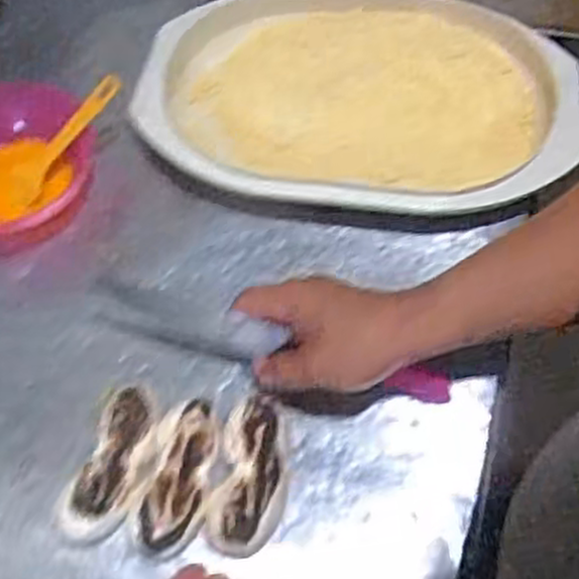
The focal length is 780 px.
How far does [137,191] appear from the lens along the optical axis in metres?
0.678

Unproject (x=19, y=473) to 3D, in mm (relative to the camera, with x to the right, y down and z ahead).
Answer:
(-187, 126, 582)

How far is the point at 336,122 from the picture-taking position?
680mm

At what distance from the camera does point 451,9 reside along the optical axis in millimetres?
719

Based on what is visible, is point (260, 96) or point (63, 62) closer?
point (260, 96)

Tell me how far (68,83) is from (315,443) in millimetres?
462

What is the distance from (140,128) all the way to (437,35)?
0.287 m

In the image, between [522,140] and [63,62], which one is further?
[63,62]

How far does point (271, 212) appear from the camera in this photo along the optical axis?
0.659 m

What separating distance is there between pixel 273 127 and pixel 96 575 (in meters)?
0.371

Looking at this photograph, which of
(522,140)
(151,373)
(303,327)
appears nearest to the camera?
(303,327)

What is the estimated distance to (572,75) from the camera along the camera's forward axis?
0.661 metres

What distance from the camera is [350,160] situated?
2.178ft

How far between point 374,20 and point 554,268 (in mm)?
340

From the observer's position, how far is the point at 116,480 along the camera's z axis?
53.8cm

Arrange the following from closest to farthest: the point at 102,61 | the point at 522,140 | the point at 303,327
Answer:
the point at 303,327 → the point at 522,140 → the point at 102,61

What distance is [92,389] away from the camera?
0.602 metres

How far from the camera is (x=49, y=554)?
0.551m

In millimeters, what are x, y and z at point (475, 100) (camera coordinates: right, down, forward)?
(167, -170, 678)

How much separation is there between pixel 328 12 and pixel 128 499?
46.6cm

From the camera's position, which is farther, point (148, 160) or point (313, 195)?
point (148, 160)

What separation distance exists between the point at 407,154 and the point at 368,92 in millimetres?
72

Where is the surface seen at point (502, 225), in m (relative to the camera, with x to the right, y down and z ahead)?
(0.175, -0.053, 0.629)
